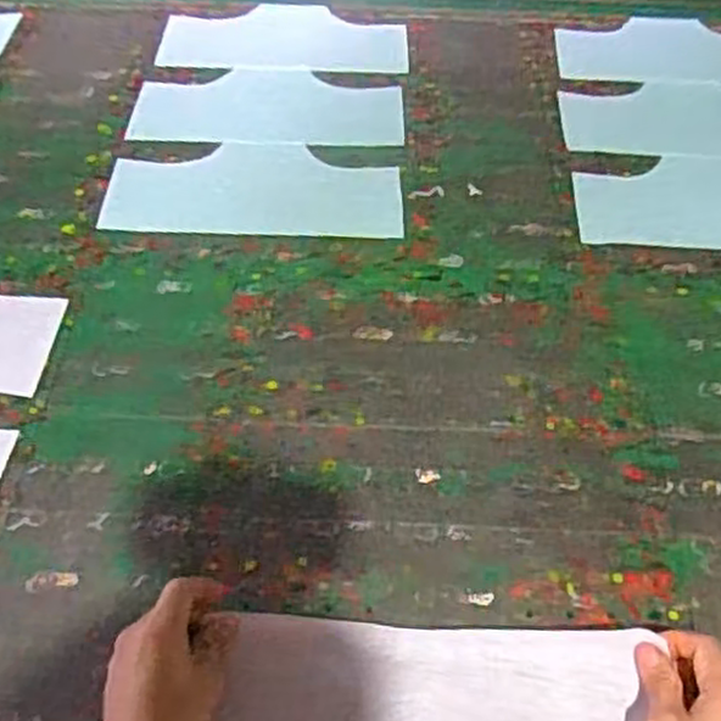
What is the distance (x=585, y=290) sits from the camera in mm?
815

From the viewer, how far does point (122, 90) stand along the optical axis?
1.024 m

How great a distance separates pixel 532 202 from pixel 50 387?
51.7 cm

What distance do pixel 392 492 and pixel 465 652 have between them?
5.74 inches

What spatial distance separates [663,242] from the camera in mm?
858

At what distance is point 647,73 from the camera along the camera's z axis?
1.058 metres

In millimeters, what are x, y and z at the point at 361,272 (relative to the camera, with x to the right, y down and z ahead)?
(1, -85, 822)

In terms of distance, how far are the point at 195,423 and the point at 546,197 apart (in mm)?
449

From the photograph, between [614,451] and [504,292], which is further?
[504,292]

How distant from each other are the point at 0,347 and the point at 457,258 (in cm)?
43.5

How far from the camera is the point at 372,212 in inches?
34.70

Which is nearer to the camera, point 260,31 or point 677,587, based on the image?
point 677,587

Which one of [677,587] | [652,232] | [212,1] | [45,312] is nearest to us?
[677,587]

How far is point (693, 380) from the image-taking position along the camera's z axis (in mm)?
744

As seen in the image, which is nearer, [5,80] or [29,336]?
[29,336]

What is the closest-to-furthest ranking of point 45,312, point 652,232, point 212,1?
point 45,312, point 652,232, point 212,1

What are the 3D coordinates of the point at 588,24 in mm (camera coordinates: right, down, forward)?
(305, -447, 1147)

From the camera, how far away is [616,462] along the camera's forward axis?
2.253ft

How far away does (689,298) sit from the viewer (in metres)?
0.809

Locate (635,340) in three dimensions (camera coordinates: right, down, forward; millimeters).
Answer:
(251, -18, 774)

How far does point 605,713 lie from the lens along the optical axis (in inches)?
21.47

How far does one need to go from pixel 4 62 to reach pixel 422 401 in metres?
0.722

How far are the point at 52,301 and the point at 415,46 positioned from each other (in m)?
0.572
